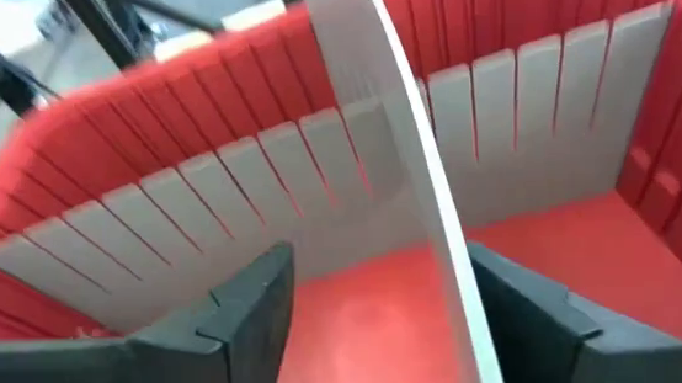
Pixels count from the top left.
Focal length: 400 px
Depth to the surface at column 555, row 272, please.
approximately 27.6 centimetres
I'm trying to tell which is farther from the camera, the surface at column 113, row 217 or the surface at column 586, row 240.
the surface at column 586, row 240
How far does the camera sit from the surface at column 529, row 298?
approximately 7.2 centimetres
